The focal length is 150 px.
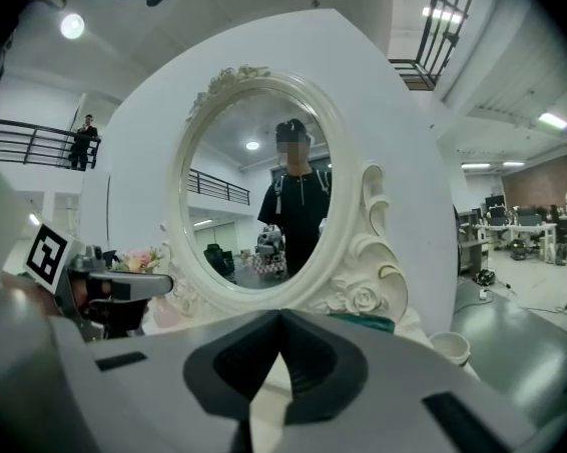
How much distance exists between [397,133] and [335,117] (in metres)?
0.136

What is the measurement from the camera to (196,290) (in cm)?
36.3

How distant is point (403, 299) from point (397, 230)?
0.411ft

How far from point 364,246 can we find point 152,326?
649mm

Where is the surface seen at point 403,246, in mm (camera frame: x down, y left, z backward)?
(35, -226, -243)

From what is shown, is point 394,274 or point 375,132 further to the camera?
point 375,132

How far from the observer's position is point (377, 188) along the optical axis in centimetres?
23.9

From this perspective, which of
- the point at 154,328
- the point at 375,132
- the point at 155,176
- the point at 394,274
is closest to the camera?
the point at 394,274

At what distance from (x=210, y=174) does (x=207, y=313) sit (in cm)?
42.4

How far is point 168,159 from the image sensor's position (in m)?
0.413

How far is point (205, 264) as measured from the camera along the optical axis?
1.343 ft

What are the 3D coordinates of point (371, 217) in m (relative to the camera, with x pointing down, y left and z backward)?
(-0.016, -0.149, -0.239)

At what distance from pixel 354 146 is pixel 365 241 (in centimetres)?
16.7

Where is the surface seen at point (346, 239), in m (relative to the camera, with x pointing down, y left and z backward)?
(0.021, -0.106, -0.245)

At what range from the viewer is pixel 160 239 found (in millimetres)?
447

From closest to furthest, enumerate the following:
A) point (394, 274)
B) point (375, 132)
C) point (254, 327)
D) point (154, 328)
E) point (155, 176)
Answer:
point (254, 327), point (394, 274), point (375, 132), point (154, 328), point (155, 176)

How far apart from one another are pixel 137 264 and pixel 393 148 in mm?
727

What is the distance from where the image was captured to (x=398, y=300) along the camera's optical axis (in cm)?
21.6

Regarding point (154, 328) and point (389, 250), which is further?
point (154, 328)

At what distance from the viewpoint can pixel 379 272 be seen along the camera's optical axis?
235 millimetres

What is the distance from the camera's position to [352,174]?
0.244 meters

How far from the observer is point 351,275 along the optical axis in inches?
9.81
